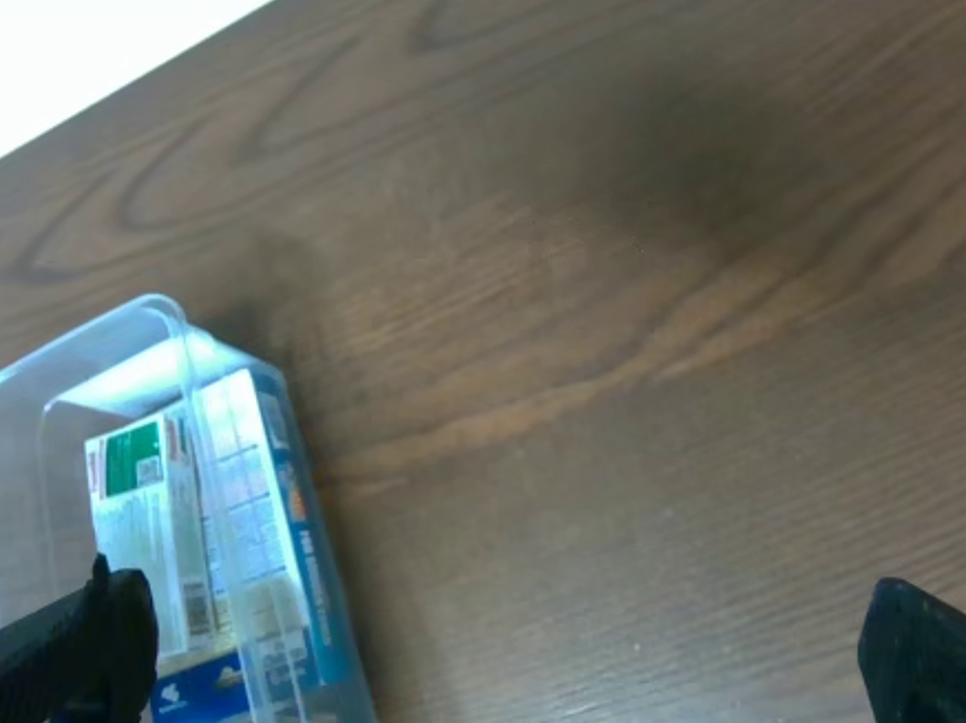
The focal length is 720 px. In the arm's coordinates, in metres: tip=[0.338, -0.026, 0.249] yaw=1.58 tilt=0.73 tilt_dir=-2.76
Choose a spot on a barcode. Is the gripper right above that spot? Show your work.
Barcode: at (195, 591)
Going straight down, the gripper lands at: (683, 575)
Gap right in the image: about -0.233 m
Gap up in the image: about -0.011 m
Image right, in the arm's axes = (cos(yaw), sin(yaw)) = (cos(1.58), sin(1.58)) = (-0.009, 1.000)
Image up, in the arm's axes = (-sin(yaw), cos(yaw)) = (-1.000, -0.009)
Move = gap right * image right + gap up * image up = -0.233 * (-0.009, 1.000) + (-0.011) * (-1.000, -0.009) = (0.013, -0.233) m
Goal = tip + move = (0.338, -0.026) + (0.013, -0.233) = (0.351, -0.259) m
Distance to move = sqrt(0.013^2 + (-0.233)^2) = 0.233 m
Lined up (within 0.02 m)? 0.233 >= 0.02, so no
